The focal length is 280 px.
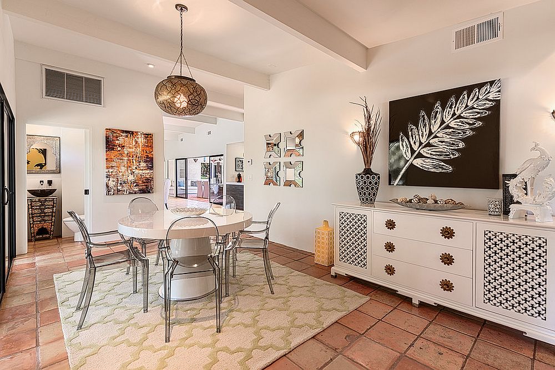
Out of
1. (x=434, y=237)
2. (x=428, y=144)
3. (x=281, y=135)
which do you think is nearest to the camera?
(x=434, y=237)

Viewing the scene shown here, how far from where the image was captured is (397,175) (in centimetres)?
334

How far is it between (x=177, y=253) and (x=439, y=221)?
2446 mm

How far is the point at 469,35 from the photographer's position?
2881 millimetres

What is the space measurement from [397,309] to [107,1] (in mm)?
4017

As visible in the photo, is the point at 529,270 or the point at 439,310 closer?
the point at 529,270

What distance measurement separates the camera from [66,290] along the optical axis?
116 inches

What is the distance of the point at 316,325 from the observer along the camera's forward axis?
7.53 feet

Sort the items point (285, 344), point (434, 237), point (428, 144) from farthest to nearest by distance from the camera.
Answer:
point (428, 144), point (434, 237), point (285, 344)

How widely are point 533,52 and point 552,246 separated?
1.73 meters

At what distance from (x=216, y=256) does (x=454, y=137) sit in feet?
8.54

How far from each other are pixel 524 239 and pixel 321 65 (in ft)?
10.6

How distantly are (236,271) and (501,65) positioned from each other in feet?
11.6

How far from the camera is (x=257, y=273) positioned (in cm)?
348

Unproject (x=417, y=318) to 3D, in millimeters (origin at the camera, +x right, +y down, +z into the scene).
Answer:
(1208, 1153, 2451)

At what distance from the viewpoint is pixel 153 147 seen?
534cm

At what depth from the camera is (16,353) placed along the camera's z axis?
196 centimetres

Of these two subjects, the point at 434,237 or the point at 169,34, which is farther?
the point at 169,34

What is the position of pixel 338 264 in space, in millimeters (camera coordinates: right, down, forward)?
(722, 949, 3377)

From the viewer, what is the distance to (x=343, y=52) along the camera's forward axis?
10.8ft

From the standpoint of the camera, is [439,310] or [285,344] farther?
[439,310]

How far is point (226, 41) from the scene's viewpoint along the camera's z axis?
11.8ft

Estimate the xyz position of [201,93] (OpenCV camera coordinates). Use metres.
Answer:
(-0.76, -0.92, 2.85)
